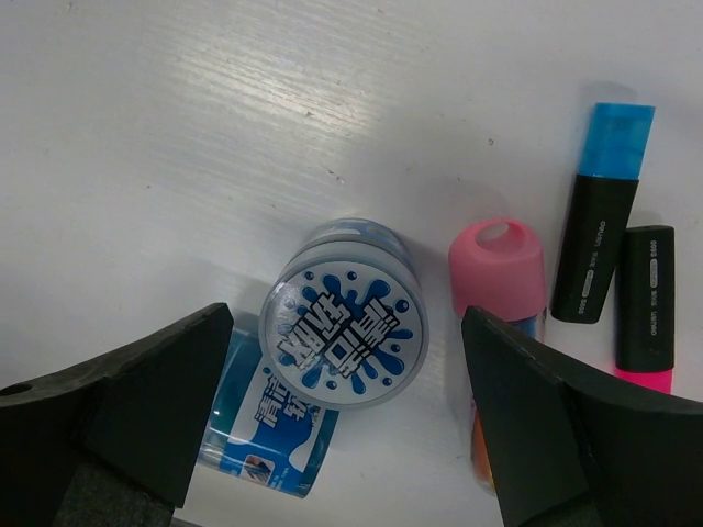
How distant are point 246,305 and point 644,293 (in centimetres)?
20.2

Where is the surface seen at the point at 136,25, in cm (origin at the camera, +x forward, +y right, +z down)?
(19.9, -10.5, -11.0)

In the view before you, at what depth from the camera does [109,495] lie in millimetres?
81

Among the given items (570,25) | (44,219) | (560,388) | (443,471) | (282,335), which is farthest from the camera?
(443,471)

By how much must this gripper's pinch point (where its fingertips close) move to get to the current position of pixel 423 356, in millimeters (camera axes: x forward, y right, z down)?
(12, 29, 17)

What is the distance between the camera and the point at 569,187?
0.210m

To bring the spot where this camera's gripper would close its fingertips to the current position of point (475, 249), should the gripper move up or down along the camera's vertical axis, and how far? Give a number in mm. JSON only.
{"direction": "up", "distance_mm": 24}

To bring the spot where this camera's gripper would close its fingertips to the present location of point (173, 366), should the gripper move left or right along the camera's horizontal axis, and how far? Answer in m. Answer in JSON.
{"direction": "left", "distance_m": 0.041}

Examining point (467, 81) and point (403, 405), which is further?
point (403, 405)

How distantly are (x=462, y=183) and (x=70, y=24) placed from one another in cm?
20.0

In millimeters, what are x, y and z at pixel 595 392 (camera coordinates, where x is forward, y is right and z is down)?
(74, 41, 23)

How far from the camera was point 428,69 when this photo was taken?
0.199 m

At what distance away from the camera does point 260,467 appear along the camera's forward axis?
0.184 metres

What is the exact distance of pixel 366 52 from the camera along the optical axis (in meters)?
0.198

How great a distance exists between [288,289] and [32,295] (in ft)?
0.574

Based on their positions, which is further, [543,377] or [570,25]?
[570,25]

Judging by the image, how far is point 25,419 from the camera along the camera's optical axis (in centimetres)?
6.1

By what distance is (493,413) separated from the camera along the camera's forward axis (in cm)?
11.4

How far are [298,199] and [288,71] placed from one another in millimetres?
60

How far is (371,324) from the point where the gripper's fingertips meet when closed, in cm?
1.4

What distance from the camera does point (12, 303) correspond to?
9.34 inches

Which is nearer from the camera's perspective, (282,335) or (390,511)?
(282,335)

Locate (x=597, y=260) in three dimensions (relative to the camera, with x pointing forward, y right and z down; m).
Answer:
(0.206, 0.113, 0.000)

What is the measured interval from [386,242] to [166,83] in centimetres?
13.1

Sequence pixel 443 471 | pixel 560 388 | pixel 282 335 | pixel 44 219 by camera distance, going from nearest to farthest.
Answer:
pixel 560 388 < pixel 282 335 < pixel 44 219 < pixel 443 471

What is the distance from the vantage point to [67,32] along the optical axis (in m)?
0.201

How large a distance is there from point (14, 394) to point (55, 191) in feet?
0.612
